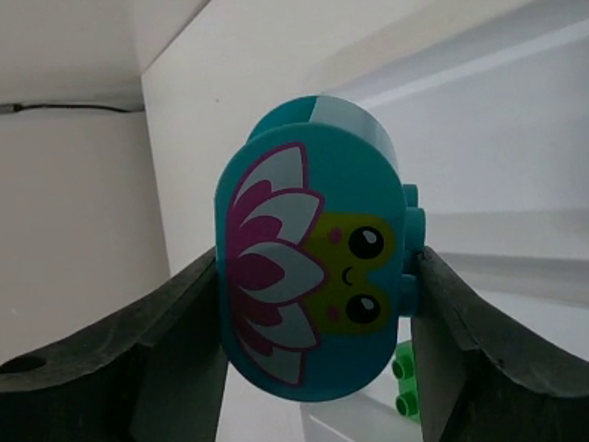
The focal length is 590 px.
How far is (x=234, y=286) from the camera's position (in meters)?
0.13

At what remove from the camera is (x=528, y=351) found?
0.08 meters

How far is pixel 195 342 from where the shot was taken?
0.11 metres

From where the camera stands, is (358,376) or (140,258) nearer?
(358,376)

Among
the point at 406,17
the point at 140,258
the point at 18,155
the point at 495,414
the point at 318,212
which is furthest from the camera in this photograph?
the point at 140,258

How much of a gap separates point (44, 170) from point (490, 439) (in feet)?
2.40

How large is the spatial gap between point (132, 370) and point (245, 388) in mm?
458

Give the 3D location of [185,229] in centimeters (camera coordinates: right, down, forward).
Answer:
(-11.2, 0.8, 62.2)

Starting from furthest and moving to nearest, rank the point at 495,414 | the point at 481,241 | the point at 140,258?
the point at 140,258 → the point at 481,241 → the point at 495,414

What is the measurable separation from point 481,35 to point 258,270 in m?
0.12

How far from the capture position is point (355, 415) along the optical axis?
30.5 cm

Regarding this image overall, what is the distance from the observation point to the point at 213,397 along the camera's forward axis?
125mm

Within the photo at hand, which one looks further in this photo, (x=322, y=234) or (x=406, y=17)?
(x=406, y=17)

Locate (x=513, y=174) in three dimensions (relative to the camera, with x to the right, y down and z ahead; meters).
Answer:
(0.076, -0.016, 0.199)

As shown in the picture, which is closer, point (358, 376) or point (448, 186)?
point (358, 376)

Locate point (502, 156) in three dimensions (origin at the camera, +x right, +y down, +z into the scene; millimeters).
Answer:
(74, -23, 202)

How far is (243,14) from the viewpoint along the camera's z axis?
39.7cm

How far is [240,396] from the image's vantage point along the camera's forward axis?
0.54 meters

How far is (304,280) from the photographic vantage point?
123mm

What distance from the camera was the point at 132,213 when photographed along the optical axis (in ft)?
2.48

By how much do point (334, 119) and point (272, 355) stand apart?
2.05 inches

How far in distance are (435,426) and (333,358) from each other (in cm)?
3.0

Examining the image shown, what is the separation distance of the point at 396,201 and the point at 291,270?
2.6 centimetres
